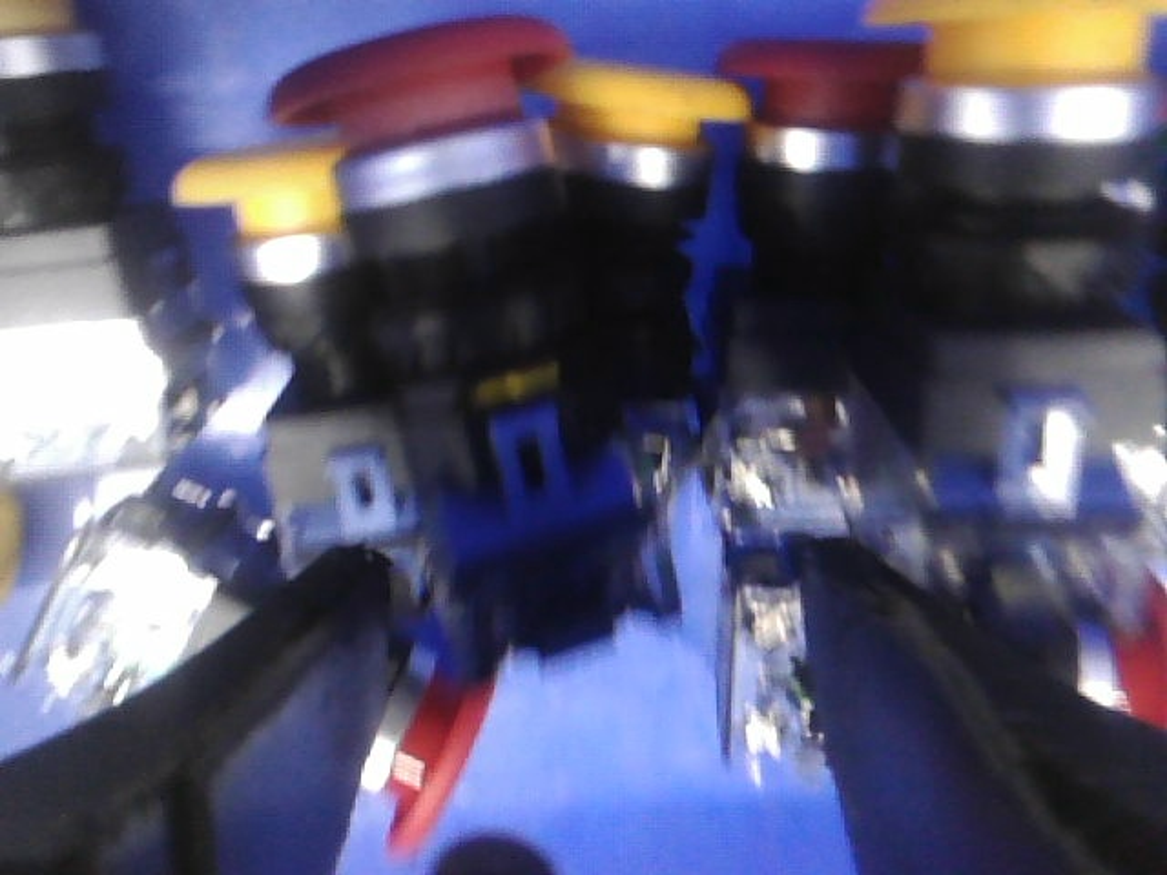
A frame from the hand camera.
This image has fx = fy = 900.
Comparing the yellow cap at (609, 101) with the dark red cap at (407, 86), the nearer to the camera is the dark red cap.
The straight-line distance between the yellow button at (1018, 44) and the dark red cap at (407, 86) is 7.1 centimeters.
At its longest, the yellow cap at (609, 101) measures roughly 3.0 centimeters.
